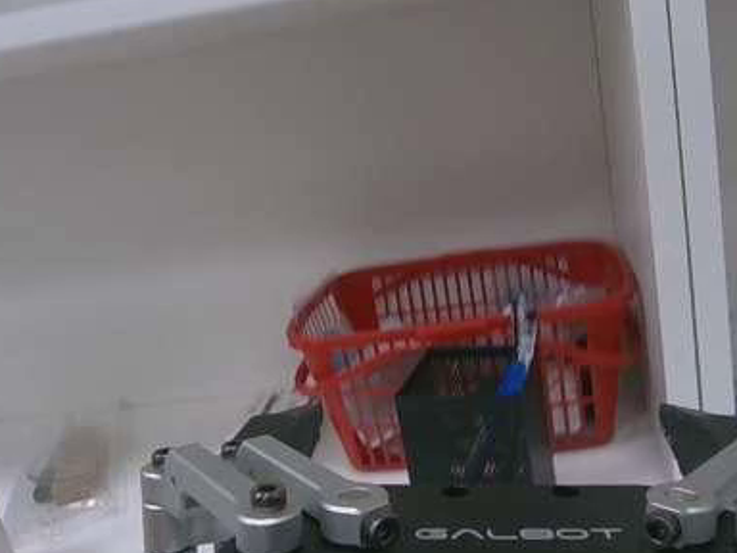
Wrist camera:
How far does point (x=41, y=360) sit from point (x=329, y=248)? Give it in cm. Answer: I get 32.4cm.
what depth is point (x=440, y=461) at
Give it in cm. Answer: Close to 42.1cm.
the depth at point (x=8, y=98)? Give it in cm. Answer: 71.6cm or so.
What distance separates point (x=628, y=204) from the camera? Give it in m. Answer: 0.508m.
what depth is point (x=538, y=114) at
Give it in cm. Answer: I'd estimate 62.3cm.
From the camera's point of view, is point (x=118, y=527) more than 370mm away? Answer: yes
